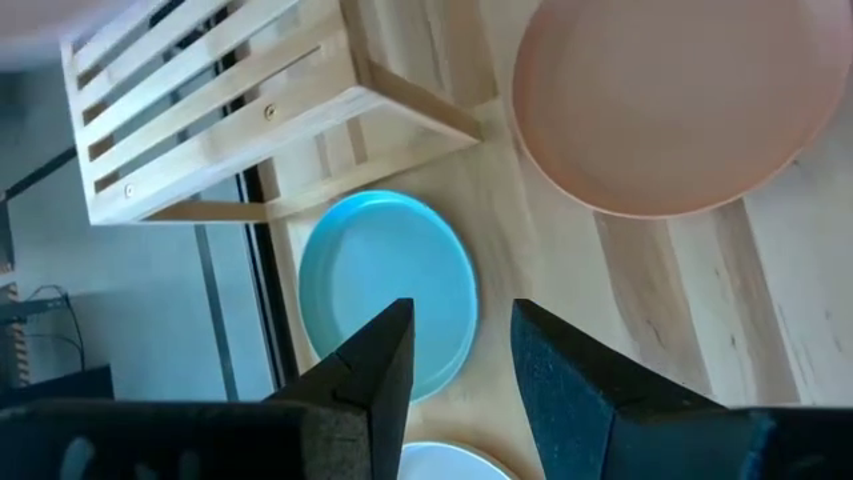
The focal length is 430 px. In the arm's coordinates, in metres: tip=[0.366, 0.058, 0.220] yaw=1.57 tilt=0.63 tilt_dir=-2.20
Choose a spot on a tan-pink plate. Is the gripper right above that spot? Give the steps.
Tan-pink plate: pixel (676, 92)
Where the gripper would land: (607, 270)
Offset right in the picture ≈ 0.044 m
Offset up in the picture ≈ 0.118 m
Picture right, in the arm's axes = (cos(yaw), sin(yaw)) = (cos(1.57), sin(1.57)) = (0.001, 1.000)
Picture up, in the arm's axes = (-sin(yaw), cos(yaw)) = (-1.000, 0.001)
Move = offset right × picture right + offset up × picture up = 0.044 × (0.001, 1.000) + 0.118 × (-1.000, 0.001) = (-0.118, 0.044) m
Target = tip + move = (0.366, 0.058) + (-0.118, 0.044) = (0.248, 0.102) m
Length of the move = √((-0.118)² + 0.044²) = 0.126 m
Lined up (within 0.02 m)? 0.126 ≥ 0.02, so no
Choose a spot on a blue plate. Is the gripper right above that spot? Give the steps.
Blue plate: pixel (387, 255)
Where the gripper would land: (607, 270)
Offset right in the picture ≈ -0.186 m
Offset up in the picture ≈ 0.010 m
Picture right, in the arm's axes = (cos(yaw), sin(yaw)) = (cos(1.57), sin(1.57)) = (0.001, 1.000)
Picture up, in the arm's axes = (-sin(yaw), cos(yaw)) = (-1.000, 0.001)
Move = offset right × picture right + offset up × picture up = -0.186 × (0.001, 1.000) + 0.010 × (-1.000, 0.001) = (-0.010, -0.186) m
Target = tip + move = (0.366, 0.058) + (-0.010, -0.186) = (0.356, -0.128) m
Length of the move = √((-0.010)² + (-0.186)²) = 0.186 m
Lined up (within 0.02 m)? 0.186 ≥ 0.02, so no
